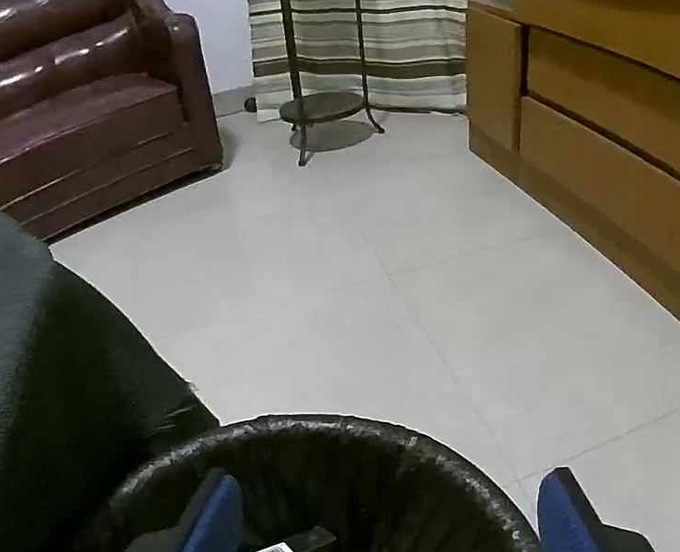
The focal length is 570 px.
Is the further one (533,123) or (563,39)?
(533,123)

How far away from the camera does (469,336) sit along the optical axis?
1.042 meters

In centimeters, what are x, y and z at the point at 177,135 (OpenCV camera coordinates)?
(-49.5, -43.1, 166.5)

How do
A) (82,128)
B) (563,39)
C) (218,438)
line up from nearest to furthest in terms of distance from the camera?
1. (218,438)
2. (563,39)
3. (82,128)

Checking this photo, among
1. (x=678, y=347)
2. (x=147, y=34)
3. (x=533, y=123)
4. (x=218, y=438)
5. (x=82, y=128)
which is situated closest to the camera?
(x=218, y=438)

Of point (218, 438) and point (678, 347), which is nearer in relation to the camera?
point (218, 438)

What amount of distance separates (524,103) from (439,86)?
665 millimetres

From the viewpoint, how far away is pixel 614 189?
105.9 centimetres

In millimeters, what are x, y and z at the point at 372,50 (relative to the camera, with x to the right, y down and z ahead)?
(97, -771, 1850)

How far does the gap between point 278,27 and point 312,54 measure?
0.194 m

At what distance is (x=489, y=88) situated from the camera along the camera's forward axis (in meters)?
1.421

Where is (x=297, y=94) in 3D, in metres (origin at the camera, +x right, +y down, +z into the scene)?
(-0.143, -0.586, 1.782)

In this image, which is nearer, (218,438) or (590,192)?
(218,438)

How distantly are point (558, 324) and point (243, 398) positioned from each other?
1.973ft

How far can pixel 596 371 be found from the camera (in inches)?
36.10

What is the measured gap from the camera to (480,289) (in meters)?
1.148

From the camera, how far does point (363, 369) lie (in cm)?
101.0

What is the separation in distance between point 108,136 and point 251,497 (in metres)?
1.505

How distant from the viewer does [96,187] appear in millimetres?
1601

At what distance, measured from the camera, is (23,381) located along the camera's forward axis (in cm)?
21.2

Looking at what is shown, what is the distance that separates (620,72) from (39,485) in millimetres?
1076

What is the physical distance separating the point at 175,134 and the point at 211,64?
625 mm

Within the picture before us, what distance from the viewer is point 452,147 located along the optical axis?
68.35 inches
